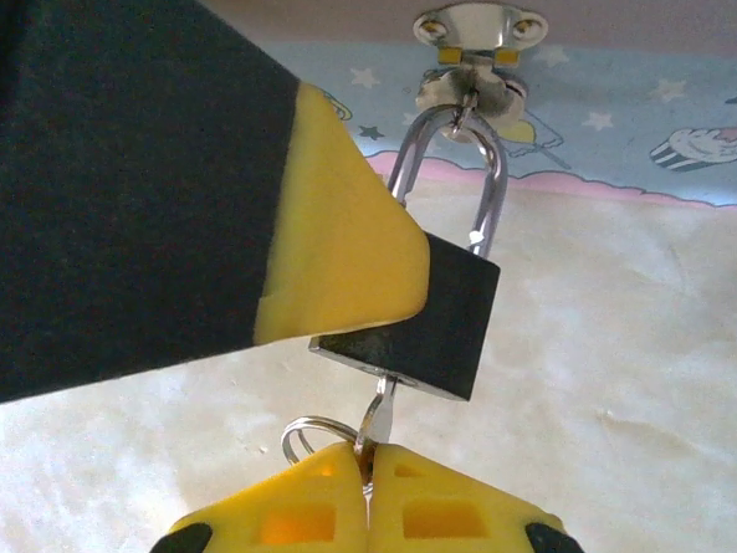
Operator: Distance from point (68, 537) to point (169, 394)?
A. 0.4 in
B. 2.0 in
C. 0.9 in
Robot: B
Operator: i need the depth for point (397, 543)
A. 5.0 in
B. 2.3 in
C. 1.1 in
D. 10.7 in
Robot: B
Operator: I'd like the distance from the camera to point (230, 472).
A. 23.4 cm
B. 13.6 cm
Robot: B
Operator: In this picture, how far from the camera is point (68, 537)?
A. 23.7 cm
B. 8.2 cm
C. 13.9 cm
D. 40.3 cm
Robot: C
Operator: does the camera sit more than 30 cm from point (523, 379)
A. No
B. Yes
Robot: A
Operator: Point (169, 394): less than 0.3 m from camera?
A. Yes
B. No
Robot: A
